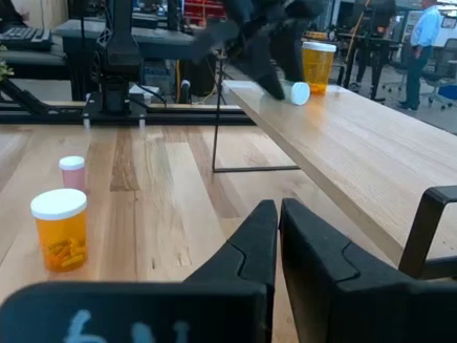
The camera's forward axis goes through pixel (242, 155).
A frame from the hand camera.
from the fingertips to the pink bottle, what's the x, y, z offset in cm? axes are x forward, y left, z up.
(28.1, 21.1, 1.0)

